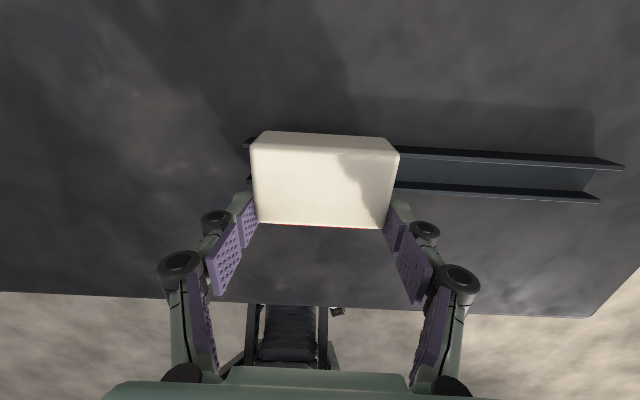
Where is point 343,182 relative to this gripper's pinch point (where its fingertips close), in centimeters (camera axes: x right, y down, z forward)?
(1.3, -2.2, -1.3)

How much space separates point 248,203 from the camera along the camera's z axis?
0.131m

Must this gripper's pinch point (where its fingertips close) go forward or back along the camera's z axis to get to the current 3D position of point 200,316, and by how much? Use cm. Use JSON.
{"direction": "back", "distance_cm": 7.0}

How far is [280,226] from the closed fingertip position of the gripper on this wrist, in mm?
78

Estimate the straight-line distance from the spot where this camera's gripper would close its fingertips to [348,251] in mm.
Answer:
94

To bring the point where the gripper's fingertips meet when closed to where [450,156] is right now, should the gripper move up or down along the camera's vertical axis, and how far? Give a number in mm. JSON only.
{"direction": "up", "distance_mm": 41}

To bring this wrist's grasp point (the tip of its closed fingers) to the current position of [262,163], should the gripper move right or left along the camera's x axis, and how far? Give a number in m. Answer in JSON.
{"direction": "left", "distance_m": 0.031}

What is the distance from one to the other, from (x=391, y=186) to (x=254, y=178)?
0.248ft

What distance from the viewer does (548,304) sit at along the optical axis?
0.255m

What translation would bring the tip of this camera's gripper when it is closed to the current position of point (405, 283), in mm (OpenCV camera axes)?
(40, 27, -30)

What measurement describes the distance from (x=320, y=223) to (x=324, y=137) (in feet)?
0.168

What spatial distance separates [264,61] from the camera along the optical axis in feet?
0.482

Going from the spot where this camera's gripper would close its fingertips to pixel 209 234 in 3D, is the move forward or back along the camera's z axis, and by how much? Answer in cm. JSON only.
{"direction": "back", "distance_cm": 3.3}

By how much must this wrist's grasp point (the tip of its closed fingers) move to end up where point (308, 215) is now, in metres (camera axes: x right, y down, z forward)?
(-0.007, -0.003, -0.002)

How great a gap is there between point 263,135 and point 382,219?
85mm

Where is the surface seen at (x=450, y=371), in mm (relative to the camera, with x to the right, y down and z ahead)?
(37, 48, 65)

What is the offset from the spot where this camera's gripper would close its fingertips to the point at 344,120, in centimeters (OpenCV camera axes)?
(1.7, -6.8, 2.4)

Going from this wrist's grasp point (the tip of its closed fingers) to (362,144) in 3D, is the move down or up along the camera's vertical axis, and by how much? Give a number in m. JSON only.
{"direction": "up", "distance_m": 0.043}

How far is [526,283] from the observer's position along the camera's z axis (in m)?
0.239

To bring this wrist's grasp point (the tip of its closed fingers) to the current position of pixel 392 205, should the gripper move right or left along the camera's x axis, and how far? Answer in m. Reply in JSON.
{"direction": "right", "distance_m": 0.043}
